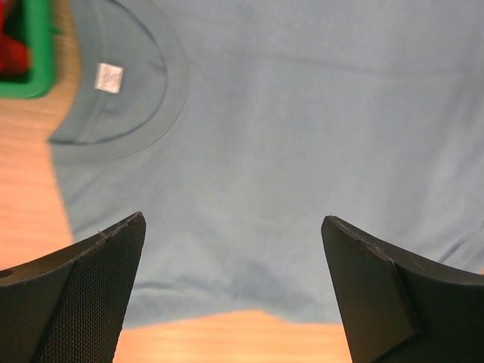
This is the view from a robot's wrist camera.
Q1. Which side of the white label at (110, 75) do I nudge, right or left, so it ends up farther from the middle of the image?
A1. right

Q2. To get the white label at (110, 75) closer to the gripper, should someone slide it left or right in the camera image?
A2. right

